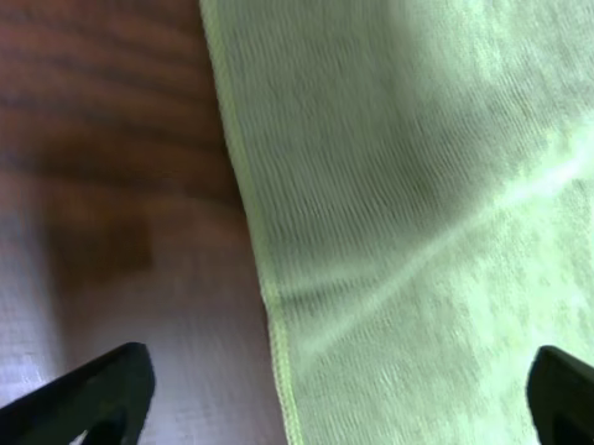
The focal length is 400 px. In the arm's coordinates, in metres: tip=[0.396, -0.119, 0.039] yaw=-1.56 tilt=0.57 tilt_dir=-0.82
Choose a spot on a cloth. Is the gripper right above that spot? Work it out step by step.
Cloth: at (478, 141)
Going straight down, the gripper lands at: (273, 307)
Error right in the picture ≈ 0.088 m
Error up in the picture ≈ 0.062 m
Picture right, in the arm's axes = (cos(yaw), sin(yaw)) = (cos(-1.56), sin(-1.56)) = (0.011, -1.000)
Picture up, in the arm's axes = (-sin(yaw), cos(yaw)) = (1.000, 0.011)
Move = error right · picture right + error up · picture up = 0.088 · (0.011, -1.000) + 0.062 · (1.000, 0.011) = (0.063, -0.087) m
New position = tip + move = (0.396, -0.119) + (0.063, -0.087) = (0.459, -0.206) m
Length of the move = √(0.063² + (-0.087)²) = 0.107 m
Lined up (within 0.02 m)? 0.107 ≥ 0.02, so no
